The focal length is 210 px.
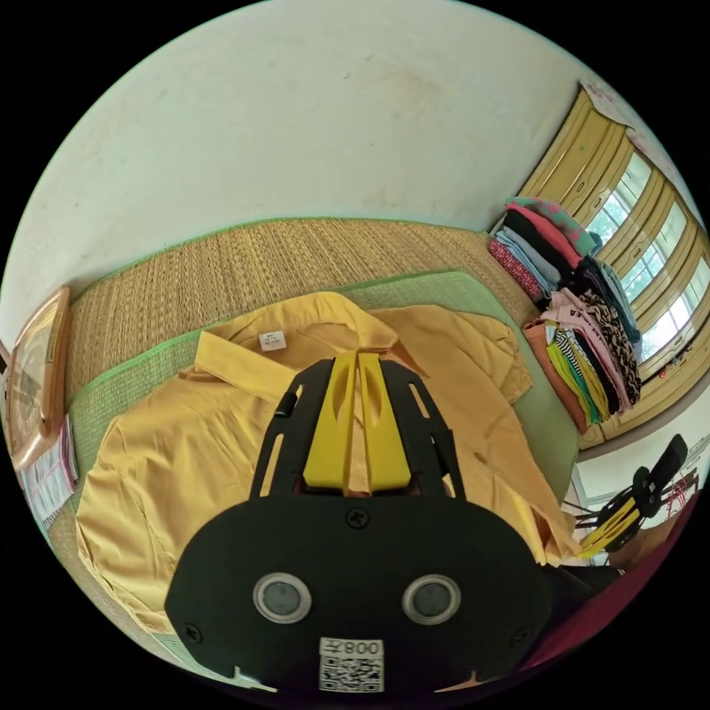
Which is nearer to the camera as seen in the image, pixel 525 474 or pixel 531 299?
pixel 525 474

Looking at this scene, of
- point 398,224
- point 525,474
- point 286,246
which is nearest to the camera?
point 525,474

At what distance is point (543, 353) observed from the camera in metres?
0.47

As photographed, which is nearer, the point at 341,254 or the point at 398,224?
the point at 341,254

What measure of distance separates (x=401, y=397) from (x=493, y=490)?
347 mm

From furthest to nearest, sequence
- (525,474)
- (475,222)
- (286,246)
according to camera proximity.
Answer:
(475,222), (286,246), (525,474)

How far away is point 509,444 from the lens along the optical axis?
310mm

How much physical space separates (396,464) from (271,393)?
21.5cm

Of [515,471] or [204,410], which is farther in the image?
[515,471]

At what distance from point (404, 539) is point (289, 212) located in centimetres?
61.7

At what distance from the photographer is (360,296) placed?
390mm

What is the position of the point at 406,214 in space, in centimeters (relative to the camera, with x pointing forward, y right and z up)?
(65.1, 18.2, 54.1)

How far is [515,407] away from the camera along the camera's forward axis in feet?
1.24

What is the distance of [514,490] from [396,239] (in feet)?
2.23

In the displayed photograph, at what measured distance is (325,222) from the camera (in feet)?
1.60

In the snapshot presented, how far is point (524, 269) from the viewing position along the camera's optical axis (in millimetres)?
682

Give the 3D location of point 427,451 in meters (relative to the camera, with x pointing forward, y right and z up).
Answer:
(0.069, 0.025, -0.033)

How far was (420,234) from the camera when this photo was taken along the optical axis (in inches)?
24.47

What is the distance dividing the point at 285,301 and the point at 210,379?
16.2 centimetres

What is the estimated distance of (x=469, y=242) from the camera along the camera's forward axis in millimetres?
754

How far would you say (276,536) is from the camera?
41 millimetres

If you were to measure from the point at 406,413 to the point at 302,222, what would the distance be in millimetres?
558

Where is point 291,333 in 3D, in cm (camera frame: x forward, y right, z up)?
(30.2, -9.9, 4.1)
